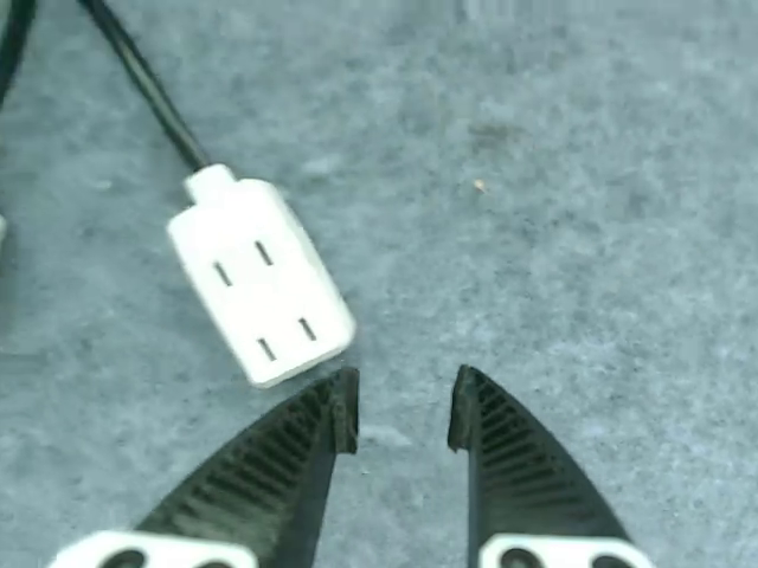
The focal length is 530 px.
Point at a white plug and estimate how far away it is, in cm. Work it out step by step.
Location: (254, 266)
Edges: (200, 172), (311, 366)
Span in pixels = √((311 - 200)² + (366 - 172)²) = 224 px
Actual span ≈ 5.7 cm
Distance from the camera = focal length · actual span / span in pixels = 530 · 5.7 / 224 = 13.5 cm
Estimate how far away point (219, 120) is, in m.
0.146
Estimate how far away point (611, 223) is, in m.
0.145
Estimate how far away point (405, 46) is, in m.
0.141
